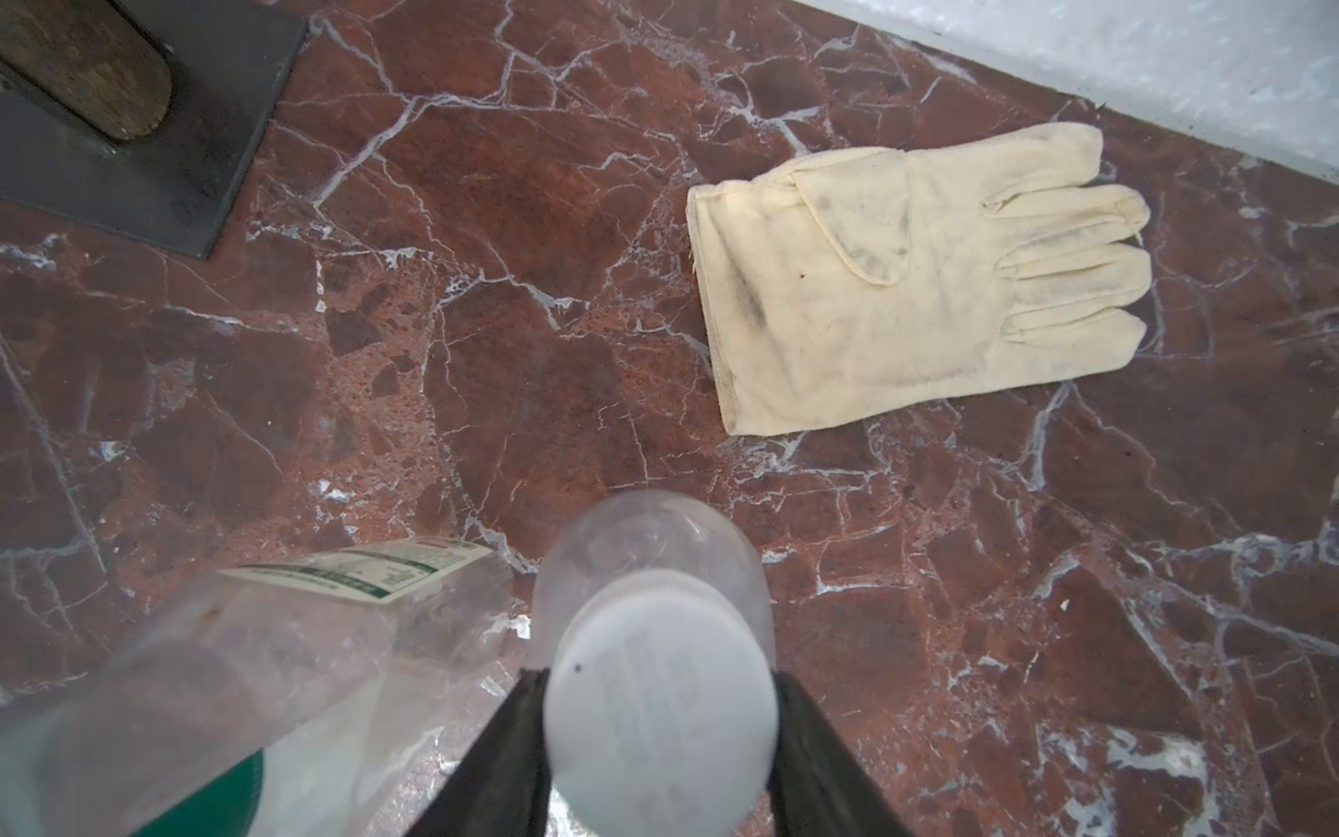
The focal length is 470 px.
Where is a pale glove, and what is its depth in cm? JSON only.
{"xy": [919, 275], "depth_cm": 26.0}
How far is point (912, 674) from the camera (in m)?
0.236
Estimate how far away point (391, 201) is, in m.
0.261
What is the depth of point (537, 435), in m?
0.246
